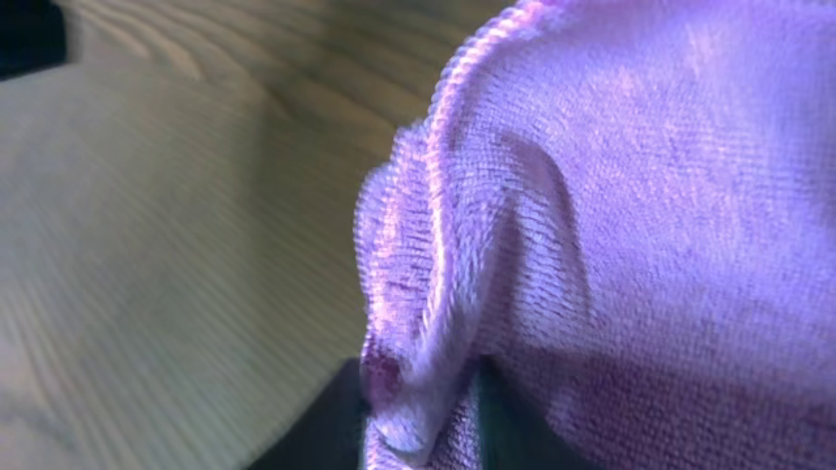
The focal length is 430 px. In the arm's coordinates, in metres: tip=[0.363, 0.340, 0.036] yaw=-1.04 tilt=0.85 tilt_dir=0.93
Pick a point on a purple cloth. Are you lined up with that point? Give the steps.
Purple cloth: at (596, 234)
Where the gripper would land if it went straight down: (468, 386)
Gap right in the image ≈ 0.041 m
Gap up in the image ≈ 0.043 m
Image right, in the arm's axes = (cos(yaw), sin(yaw)) = (cos(-1.04), sin(-1.04)) = (0.506, -0.862)
Image up, in the arm's axes = (-sin(yaw), cos(yaw)) = (0.862, 0.506)
Move = gap right × image right + gap up × image up = 0.041 × (0.506, -0.862) + 0.043 × (0.862, 0.506) = (0.058, -0.014) m
Goal = tip + move = (0.363, 0.340) + (0.058, -0.014) = (0.421, 0.326) m
Length of the move = √(0.058² + (-0.014)²) = 0.060 m
Lined up (within 0.02 m)? 0.060 ≥ 0.02, so no
